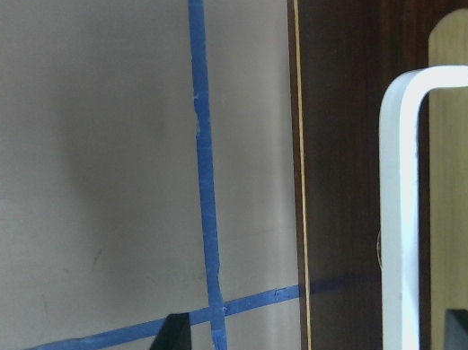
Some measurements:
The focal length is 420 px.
In image terms, is the white handle at [404, 95] left of the end effector? Reply YES or NO.
=> NO
Up or down relative to the camera picture to get the arm pointing at the white handle at [404, 95]?
=> Up
